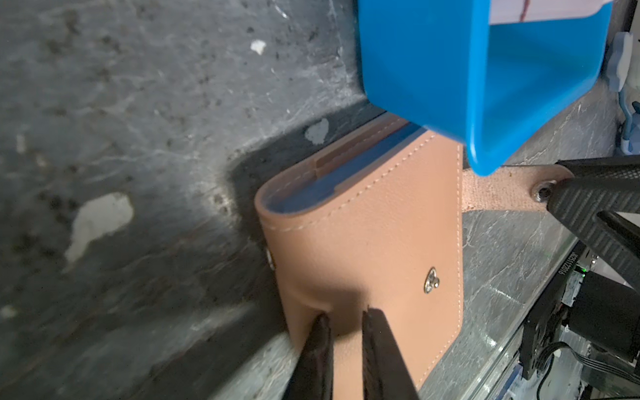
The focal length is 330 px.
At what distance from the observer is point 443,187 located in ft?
0.364

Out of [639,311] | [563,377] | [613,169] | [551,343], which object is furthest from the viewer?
[563,377]

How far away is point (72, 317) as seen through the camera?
0.069m

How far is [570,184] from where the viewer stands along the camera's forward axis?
0.382ft

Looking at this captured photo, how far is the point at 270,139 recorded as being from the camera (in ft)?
0.268

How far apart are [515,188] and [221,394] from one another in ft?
0.394

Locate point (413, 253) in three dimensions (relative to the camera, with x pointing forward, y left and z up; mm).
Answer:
(110, -31, -16)

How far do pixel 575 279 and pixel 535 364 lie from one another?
0.297 feet

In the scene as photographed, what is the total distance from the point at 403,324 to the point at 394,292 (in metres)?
0.017

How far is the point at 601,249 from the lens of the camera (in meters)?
0.119

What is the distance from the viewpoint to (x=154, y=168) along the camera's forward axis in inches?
2.69

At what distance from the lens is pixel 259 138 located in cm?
8.0

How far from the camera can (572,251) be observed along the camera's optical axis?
0.338 meters

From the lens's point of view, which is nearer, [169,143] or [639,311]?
[169,143]

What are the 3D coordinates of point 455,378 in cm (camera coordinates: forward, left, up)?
(21.5, -8.5, -10.1)

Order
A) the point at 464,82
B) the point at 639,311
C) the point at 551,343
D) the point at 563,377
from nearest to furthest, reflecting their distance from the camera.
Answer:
the point at 464,82 → the point at 639,311 → the point at 551,343 → the point at 563,377

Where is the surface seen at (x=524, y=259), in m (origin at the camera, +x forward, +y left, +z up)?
(0.245, -0.155, -0.041)

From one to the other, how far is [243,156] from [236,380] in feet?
0.194

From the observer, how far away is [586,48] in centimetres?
10.2

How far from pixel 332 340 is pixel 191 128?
6.0cm

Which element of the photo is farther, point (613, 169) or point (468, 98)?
point (613, 169)

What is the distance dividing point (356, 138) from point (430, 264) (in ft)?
0.180

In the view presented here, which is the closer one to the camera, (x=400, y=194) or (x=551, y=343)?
(x=400, y=194)
